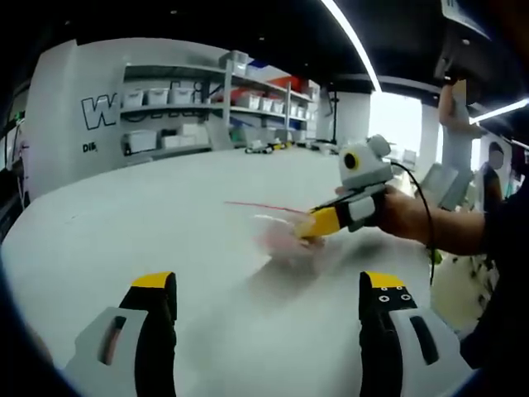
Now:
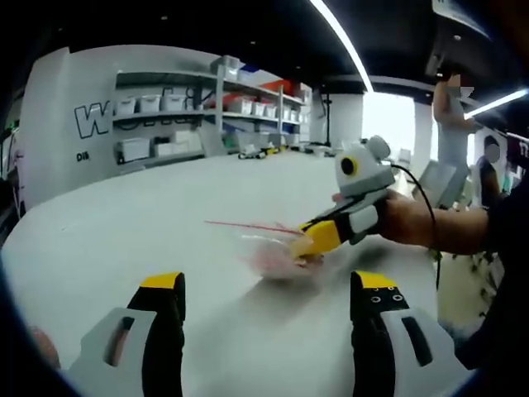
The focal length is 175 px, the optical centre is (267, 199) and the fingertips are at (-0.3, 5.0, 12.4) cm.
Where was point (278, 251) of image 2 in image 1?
[285, 231]
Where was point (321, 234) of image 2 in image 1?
[322, 219]
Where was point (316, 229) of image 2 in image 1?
[319, 214]
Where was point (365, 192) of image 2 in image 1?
[365, 185]
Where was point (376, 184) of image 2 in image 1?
[375, 179]
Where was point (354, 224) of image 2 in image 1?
[352, 212]
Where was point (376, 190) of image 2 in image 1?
[375, 184]
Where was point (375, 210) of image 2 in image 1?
[372, 201]
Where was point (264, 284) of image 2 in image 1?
[271, 266]
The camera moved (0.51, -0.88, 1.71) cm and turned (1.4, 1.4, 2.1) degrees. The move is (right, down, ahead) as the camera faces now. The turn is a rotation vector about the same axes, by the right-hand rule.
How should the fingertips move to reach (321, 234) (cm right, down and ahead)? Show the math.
In image 1: (322, 219)
Lens distortion: small
With the camera's turn undone = (322, 219) rotated by (-1.4, -1.4, -2.1) degrees = (318, 221)
Shift in y = 221 - 234 = -13 px
Pixels from centre = 221 - 199 = 22 px
Depth = (focal length * move down - pixels from centre * move ahead) / shift = (175 * (-0.88) - 22 * 1.71) / (-13) = (-154 - 37.62) / (-13) = -191.62 / (-13) = 14.7 cm
Right of the camera ~ 4.7 cm
Down from the camera ~ 3.1 cm
Offset = (right, down, depth) - fingertips = (4.7, 3.1, 14.7) - (-0.3, 5.0, 12.4) = (5.0, -1.9, 2.3) cm
Would the fingertips close on that exact spot? no
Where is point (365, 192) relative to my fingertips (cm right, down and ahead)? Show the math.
In image 1: (365, 185)
Lens distortion: too large to triangulate
Depth by eye ~ 19.1 cm
Right of the camera ~ 12.0 cm
Down from the camera ~ -0.9 cm
Offset = (right, down, depth) - fingertips = (12.0, -0.9, 19.1) - (-0.3, 5.0, 12.4) = (12.3, -5.9, 6.7) cm
Would the fingertips close on that exact spot? no
